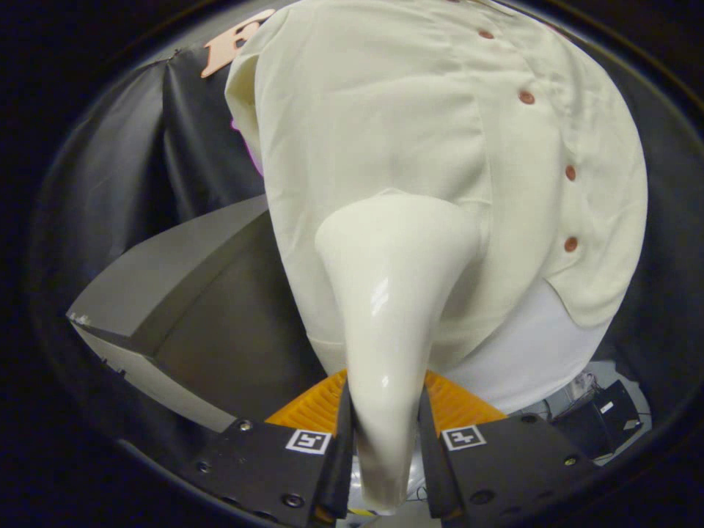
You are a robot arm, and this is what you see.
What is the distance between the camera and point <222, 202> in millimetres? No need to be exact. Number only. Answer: 561
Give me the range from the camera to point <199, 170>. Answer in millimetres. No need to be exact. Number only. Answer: 499
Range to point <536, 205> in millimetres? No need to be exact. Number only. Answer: 128
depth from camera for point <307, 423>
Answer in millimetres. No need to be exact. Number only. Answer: 79
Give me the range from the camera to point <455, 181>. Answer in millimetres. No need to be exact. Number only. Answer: 137
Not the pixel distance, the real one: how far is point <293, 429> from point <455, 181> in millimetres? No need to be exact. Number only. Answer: 173
